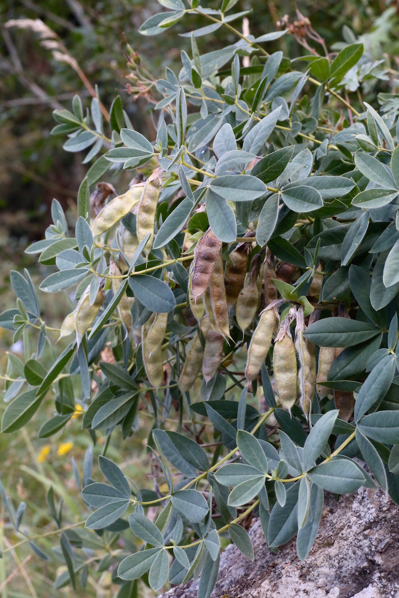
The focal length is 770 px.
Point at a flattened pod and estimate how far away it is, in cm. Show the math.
Location: (219, 298)
Endpoints: (219, 255), (223, 335)
Size in the image = sqrt((223 - 219)^2 + (335 - 255)^2) = 80 px
Actual size ≈ 6.5 cm
Distance = focal length * actual size / size in the image = 770 * 6.5 / 80 = 62.6 cm
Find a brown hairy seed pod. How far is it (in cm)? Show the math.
Location: (304, 366)
Endpoints: (299, 307), (306, 417)
Size in the image = sqrt((306 - 299)^2 + (417 - 307)^2) = 110 px
Actual size ≈ 8.6 cm
Distance = focal length * actual size / size in the image = 770 * 8.6 / 110 = 60.2 cm
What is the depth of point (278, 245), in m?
0.627
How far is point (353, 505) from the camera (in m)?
0.639
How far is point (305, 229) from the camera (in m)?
0.682
